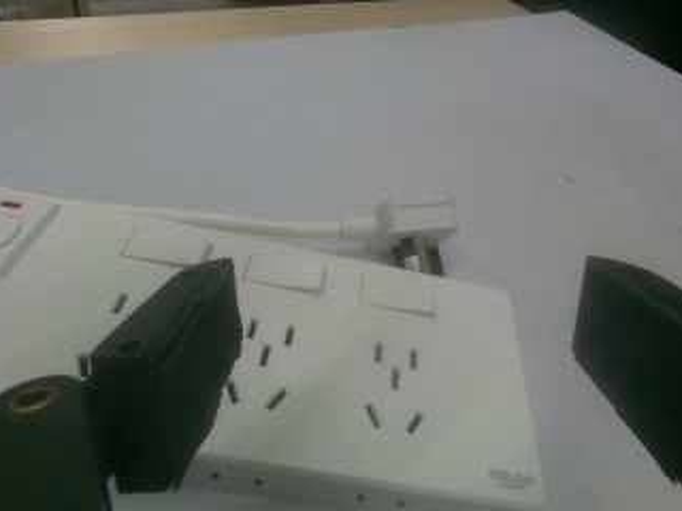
Input: In terms of distance from the camera, by what margin does the spot at pixel (408, 294) exceed the strip at (337, 373)?
Output: 2.7 centimetres
Input: Estimate the true distance between the spot at pixel (408, 294) and the strip at (337, 373).
Output: 4.5 centimetres
Input: Distance of the spot at pixel (237, 39) from the lens?
Output: 39.6 centimetres
Input: Please tell me the depth of the spot at pixel (342, 448) as seen from the camera.
Output: 13.8 centimetres
Input: From the camera, how far is the spot at pixel (293, 431)?
Output: 13.9 centimetres
Input: How much distance separates the camera from the spot at pixel (521, 335)?
Output: 20.9 centimetres
Input: What's the distance from my viewpoint to the spot at pixel (22, 45)?
Output: 32.9 centimetres
Input: how far is the spot at pixel (293, 431) from the spot at pixel (636, 188) in real life
Output: 30.0 centimetres
